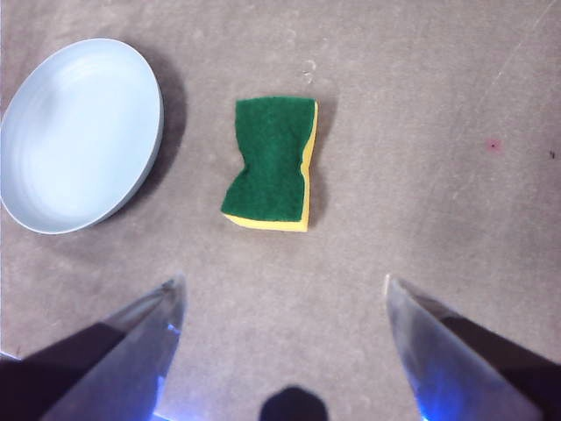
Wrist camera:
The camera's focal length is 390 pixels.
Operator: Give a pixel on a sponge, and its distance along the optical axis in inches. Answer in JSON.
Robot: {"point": [269, 157], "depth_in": 12.0}
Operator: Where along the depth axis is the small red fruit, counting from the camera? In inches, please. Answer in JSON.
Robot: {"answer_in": null}
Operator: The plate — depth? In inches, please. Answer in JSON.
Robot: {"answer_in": 16.1}
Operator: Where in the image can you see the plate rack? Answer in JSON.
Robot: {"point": null}
